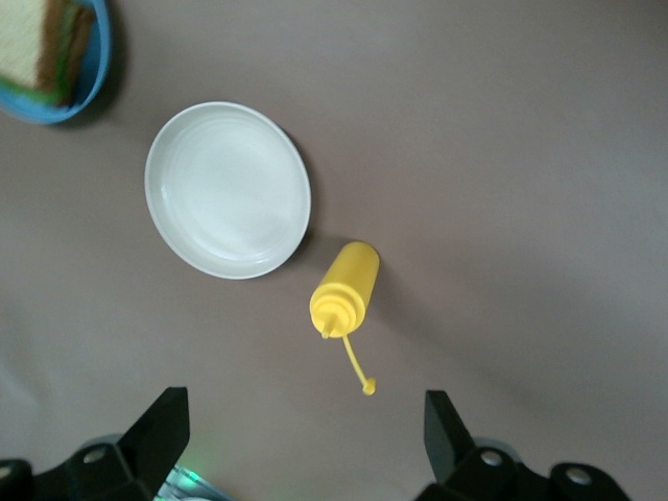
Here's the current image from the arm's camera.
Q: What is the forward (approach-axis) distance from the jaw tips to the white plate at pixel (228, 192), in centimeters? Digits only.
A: 32.4
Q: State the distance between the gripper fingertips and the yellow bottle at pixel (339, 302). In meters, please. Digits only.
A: 0.164
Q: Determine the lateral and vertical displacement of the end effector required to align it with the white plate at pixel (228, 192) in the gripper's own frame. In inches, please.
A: left: 4.5 and up: 3.7
